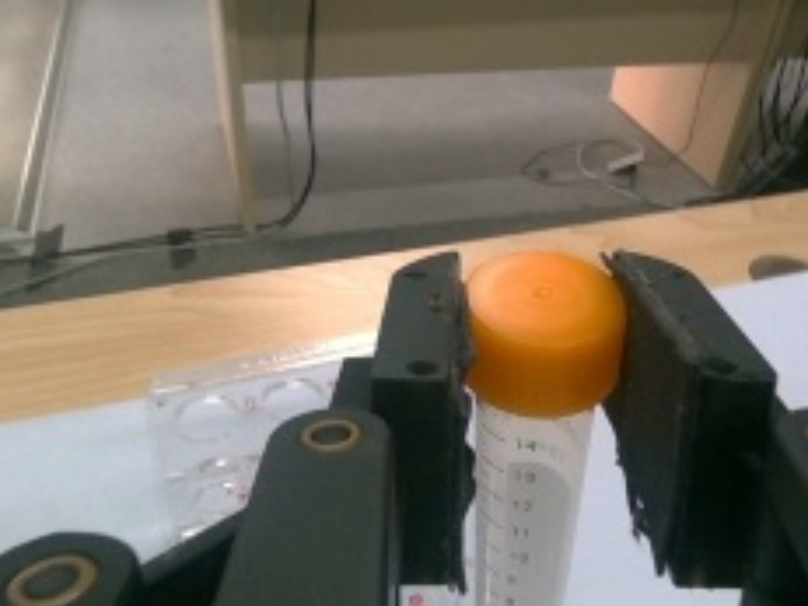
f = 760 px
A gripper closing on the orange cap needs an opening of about 1.8 cm.
